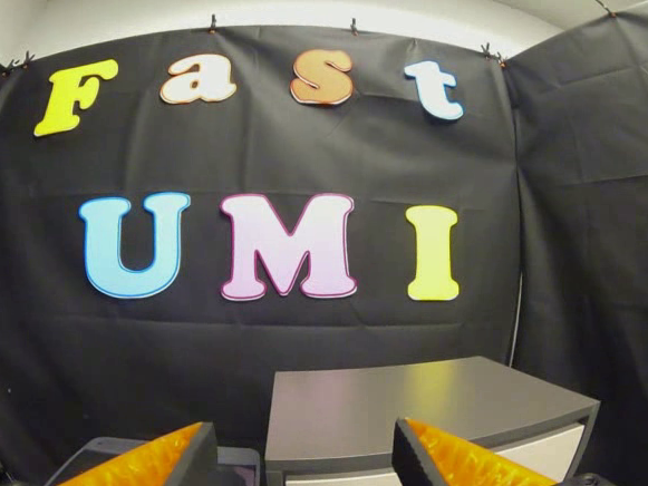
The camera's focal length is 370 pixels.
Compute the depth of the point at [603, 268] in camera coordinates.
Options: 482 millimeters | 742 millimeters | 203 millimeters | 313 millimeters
742 millimeters
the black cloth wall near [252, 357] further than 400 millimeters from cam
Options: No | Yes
Yes
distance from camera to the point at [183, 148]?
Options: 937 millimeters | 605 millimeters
937 millimeters
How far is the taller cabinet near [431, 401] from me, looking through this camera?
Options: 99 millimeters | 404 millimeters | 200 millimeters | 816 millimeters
404 millimeters
